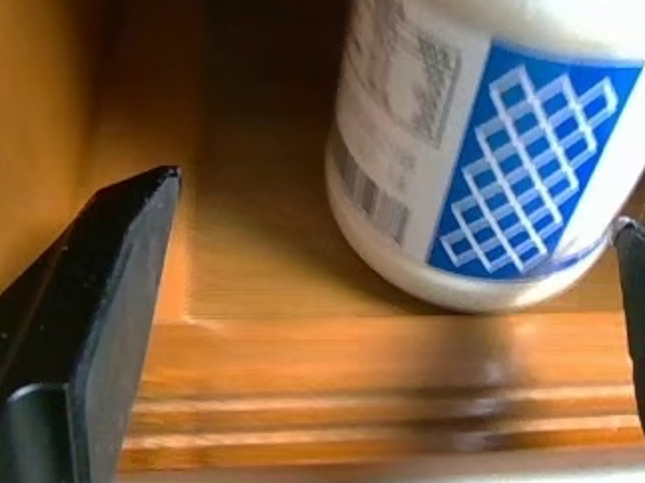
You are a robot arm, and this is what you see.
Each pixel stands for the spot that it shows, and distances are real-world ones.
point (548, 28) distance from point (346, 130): 4.2 centimetres
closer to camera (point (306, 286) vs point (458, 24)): Point (458, 24)
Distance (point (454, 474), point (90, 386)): 7.0 centimetres
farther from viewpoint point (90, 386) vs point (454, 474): Point (454, 474)
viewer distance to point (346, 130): 12.3 centimetres
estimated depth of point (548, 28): 8.9 centimetres
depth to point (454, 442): 12.0 centimetres
